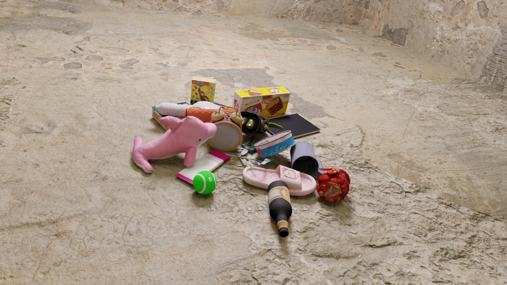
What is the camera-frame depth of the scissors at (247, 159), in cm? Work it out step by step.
Opposite edges: (224, 154), (265, 164)
True size across the view ≈ 12.9 cm
Size in the image = √((265 − 224)² + (164 − 154)²) = 42 px
Focal length ≈ 360 px
Distance from the camera = focal length × true size / size in the image = 360 × 12.9 / 42 = 110.6 cm
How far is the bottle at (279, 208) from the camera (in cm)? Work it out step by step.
Opposite edges: (276, 180), (284, 237)
True size across the view ≈ 15.0 cm
Size in the image = √((284 − 276)² + (237 − 180)²) = 58 px
Distance from the camera = focal length × true size / size in the image = 360 × 15.0 / 58 = 93.1 cm
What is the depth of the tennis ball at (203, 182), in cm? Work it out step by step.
Opposite edges: (192, 183), (216, 182)
True size across the view ≈ 6.5 cm
Size in the image = √((216 − 192)² + (183 − 182)²) = 24 px
Distance from the camera = focal length × true size / size in the image = 360 × 6.5 / 24 = 97.5 cm
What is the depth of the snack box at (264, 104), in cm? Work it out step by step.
Opposite edges: (233, 105), (288, 101)
True size across the view ≈ 22.3 cm
Size in the image = √((288 − 233)² + (105 − 101)²) = 55 px
Distance from the camera = focal length × true size / size in the image = 360 × 22.3 / 55 = 146.0 cm
